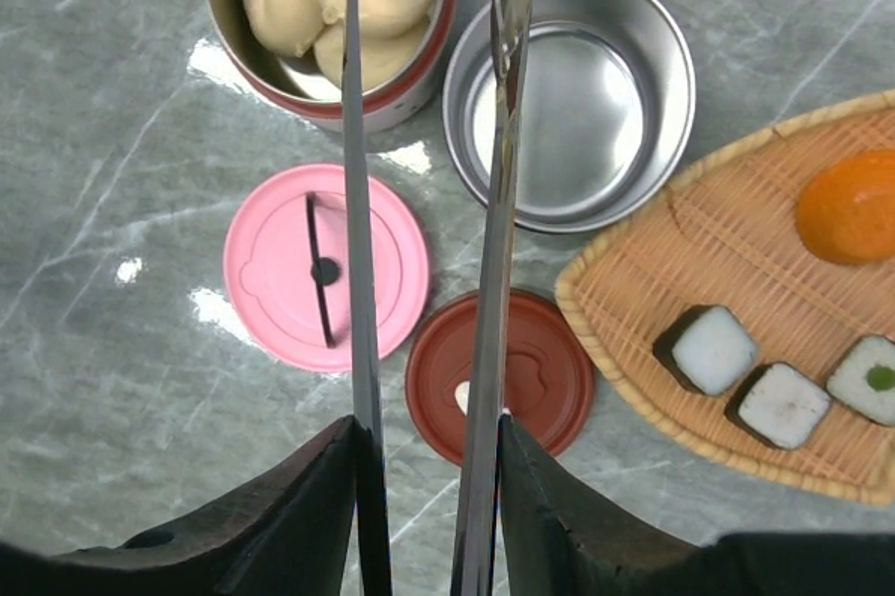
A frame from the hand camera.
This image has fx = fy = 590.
The left-right offset of the woven tray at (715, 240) with respect to the end effector is 6.2 inches right.
The remaining forward travel before the fingers are even with the dark red lid at (551, 383) is 5.4 inches.
The along-axis distance from the fingertips to the woven tray works out to 7.4 inches.
